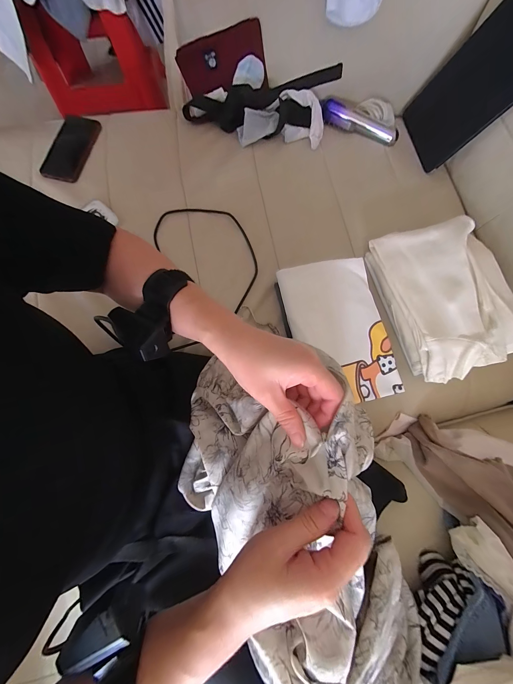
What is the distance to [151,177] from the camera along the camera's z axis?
591mm

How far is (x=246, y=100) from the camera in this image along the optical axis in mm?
570

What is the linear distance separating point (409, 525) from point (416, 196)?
2.234 feet

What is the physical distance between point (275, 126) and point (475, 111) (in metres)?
0.411

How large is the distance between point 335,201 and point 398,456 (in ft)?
1.855

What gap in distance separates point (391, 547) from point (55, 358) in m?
0.508

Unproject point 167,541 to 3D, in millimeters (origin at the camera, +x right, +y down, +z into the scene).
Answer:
(-124, 278, 360)

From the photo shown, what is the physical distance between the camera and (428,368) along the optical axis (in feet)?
1.434

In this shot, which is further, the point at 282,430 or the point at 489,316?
the point at 489,316

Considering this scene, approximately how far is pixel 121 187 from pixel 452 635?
947mm

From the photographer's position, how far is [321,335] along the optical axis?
44.6cm

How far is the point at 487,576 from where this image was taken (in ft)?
1.162

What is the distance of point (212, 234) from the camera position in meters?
0.571

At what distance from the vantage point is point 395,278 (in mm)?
482

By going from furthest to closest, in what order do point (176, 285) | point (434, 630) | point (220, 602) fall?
point (434, 630)
point (176, 285)
point (220, 602)

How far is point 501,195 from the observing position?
1.769 ft

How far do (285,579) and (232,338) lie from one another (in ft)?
0.569

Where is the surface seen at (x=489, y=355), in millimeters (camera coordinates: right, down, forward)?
(402, 23, 446)

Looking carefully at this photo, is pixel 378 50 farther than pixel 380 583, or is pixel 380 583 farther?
pixel 378 50

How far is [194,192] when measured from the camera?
1.920ft

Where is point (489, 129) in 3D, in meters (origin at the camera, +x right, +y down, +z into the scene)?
(0.470, -0.428, 0.521)

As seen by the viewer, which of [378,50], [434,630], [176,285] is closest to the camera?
[176,285]

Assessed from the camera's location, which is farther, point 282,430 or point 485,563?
point 485,563
